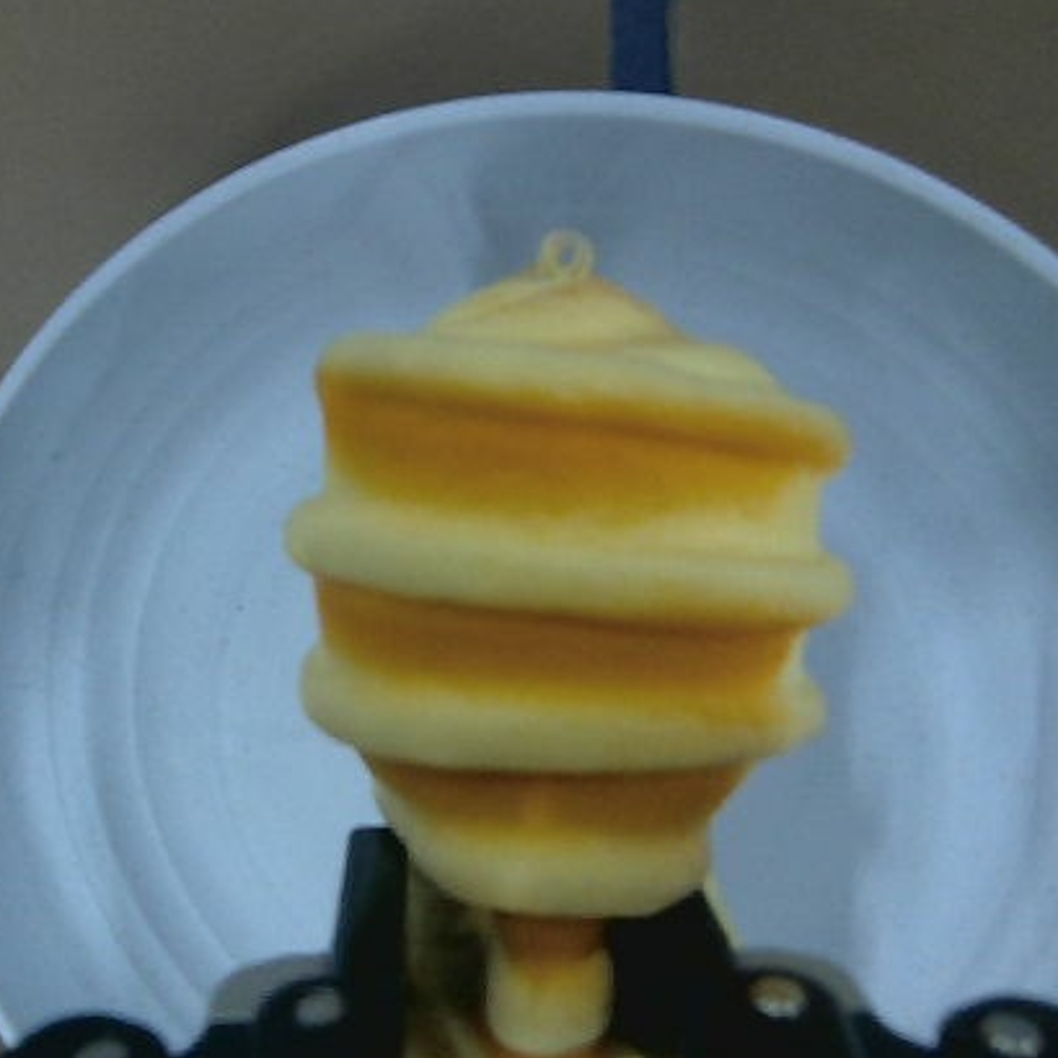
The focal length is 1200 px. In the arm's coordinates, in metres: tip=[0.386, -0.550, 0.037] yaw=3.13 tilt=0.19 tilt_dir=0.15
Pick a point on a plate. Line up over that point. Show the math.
Plate: at (1012, 810)
Going straight down, the gripper lands at: (510, 901)
Gap right in the picture ≈ 0.072 m
Gap up in the picture ≈ 0.000 m
Picture right, in the arm's axes = (cos(yaw), sin(yaw)) = (cos(3.13), sin(3.13)) = (-1.000, 0.012)
Picture up, in the arm's axes = (-sin(yaw), cos(yaw)) = (-0.012, -1.000)
Move = gap right × picture right + gap up × picture up = 0.072 × (-1.000, 0.012) + 0.000 × (-0.012, -1.000) = (-0.072, 0.001) m
Goal = tip + move = (0.386, -0.550) + (-0.072, 0.001) = (0.314, -0.549) m
Distance to move = √((-0.072)² + 0.001²) = 0.072 m
Already lined up (within 0.02 m)? 0.072 ≥ 0.02, so no
